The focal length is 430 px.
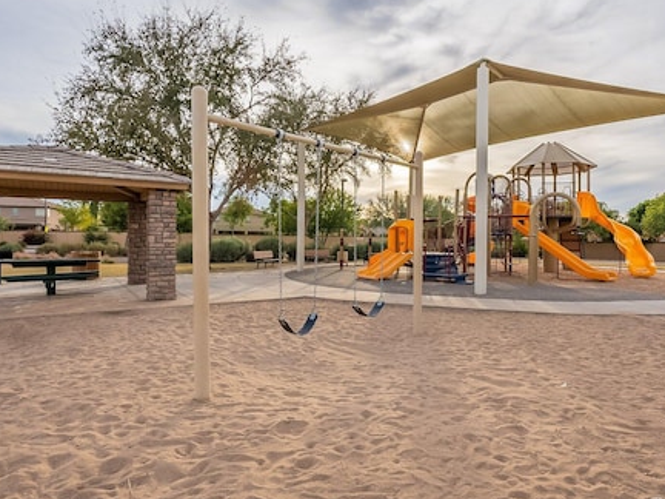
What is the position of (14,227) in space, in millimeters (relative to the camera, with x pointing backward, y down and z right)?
(-64721, -3085, -42287)

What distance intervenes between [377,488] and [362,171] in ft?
75.9

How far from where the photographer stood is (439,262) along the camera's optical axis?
13951mm

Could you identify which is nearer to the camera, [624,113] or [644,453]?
[644,453]

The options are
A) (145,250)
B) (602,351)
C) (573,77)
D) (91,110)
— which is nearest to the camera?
(602,351)

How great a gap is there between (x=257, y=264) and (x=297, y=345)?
16.1 m

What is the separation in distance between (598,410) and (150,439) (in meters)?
3.89

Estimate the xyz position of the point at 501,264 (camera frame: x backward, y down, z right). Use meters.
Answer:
(-21.67, 0.76, 8.95)

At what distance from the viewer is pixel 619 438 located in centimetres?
320

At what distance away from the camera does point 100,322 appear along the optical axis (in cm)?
832

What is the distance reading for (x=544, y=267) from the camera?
16503mm

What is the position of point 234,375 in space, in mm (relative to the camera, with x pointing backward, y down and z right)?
(-5269, 1470, -1105)

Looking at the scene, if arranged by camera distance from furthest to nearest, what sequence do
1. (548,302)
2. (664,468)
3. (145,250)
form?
(145,250) → (548,302) → (664,468)

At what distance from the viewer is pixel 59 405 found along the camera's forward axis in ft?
14.5

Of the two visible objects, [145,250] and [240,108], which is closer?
[145,250]

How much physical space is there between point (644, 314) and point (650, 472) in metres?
6.68

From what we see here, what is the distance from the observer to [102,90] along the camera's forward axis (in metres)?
19.9

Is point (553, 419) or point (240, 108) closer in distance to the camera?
point (553, 419)

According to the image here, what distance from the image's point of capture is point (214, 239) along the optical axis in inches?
969

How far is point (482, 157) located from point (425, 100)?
5194 millimetres

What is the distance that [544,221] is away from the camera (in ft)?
52.3

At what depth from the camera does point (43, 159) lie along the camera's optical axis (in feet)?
33.9

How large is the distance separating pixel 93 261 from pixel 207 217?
10863 mm
